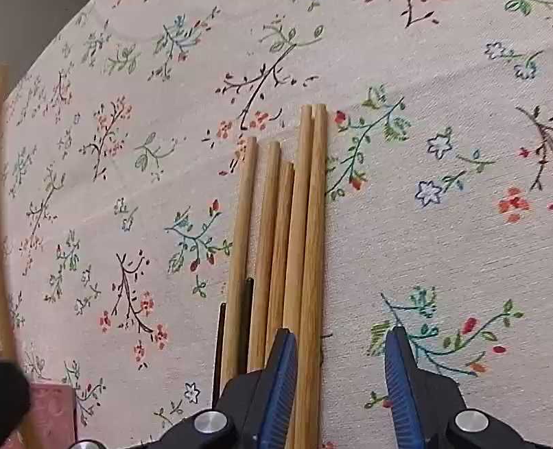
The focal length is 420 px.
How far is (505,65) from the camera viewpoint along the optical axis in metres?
0.134

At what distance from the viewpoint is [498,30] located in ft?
0.455

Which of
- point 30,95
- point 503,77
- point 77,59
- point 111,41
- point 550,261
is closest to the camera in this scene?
point 550,261

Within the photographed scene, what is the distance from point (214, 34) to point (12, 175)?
0.815 feet

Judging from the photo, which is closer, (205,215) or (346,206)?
(346,206)

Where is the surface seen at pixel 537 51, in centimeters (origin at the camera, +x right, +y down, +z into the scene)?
(9.6, -6.7, 12.8)

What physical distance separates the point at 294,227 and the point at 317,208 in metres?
0.011

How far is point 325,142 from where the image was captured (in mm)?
165

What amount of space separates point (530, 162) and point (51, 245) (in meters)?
0.281

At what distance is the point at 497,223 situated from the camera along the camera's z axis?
0.405 feet

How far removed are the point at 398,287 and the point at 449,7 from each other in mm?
121

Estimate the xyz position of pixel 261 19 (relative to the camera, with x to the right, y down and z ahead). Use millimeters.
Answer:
(-11, -108, 205)

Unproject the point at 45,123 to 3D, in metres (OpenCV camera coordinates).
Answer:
(-0.200, -0.086, 0.317)

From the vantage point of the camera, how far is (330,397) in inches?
5.47

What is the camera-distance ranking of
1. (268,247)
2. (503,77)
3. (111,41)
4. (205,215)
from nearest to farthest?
(503,77), (268,247), (205,215), (111,41)

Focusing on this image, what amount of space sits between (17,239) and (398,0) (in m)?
0.320

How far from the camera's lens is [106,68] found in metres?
0.275

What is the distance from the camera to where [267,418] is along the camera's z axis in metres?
0.082

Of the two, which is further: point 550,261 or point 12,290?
point 12,290

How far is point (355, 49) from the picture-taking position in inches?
6.75

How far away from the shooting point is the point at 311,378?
0.466 ft

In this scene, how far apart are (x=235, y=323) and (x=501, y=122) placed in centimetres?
12.7

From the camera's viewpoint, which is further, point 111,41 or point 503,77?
point 111,41
